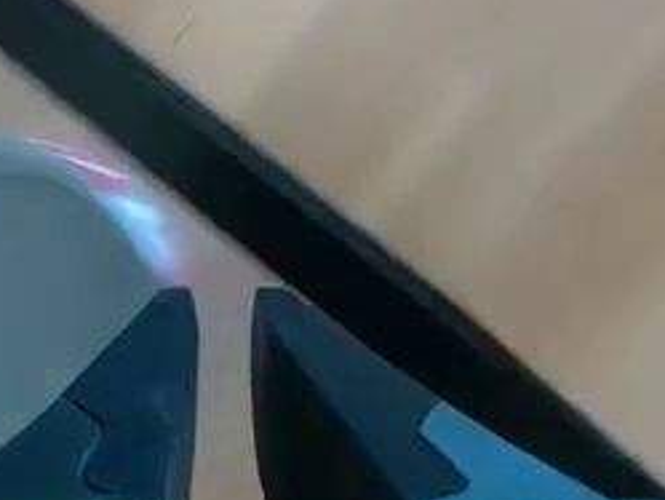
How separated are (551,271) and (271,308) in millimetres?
223

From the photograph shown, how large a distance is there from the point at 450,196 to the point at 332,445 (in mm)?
232

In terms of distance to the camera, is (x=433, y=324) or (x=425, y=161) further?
(x=425, y=161)

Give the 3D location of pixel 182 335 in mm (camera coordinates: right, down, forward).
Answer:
(-16, 9, 89)

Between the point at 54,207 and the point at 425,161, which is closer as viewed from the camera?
the point at 54,207

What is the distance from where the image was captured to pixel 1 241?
133mm

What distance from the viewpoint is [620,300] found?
31.1cm

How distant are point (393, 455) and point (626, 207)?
0.843ft

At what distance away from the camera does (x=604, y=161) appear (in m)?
0.306

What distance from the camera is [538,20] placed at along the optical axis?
298mm

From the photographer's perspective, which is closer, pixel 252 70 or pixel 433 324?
pixel 433 324

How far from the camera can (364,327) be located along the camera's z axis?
0.125 metres

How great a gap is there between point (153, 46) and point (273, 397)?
0.719ft

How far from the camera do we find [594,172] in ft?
1.003

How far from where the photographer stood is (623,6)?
300mm

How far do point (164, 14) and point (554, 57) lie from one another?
5.09 inches

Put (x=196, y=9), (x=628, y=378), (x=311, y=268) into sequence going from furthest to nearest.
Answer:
(x=628, y=378)
(x=196, y=9)
(x=311, y=268)

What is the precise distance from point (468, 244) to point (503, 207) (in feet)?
0.055

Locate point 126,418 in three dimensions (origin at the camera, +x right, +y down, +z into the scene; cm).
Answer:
(-1.7, 1.4, 6.9)

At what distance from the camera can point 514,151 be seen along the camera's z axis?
303mm

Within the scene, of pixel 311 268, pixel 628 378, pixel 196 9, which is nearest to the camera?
pixel 311 268

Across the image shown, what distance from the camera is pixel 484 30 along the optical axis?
29.7cm

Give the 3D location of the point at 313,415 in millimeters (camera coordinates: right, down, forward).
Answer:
(-2, 15, 81)
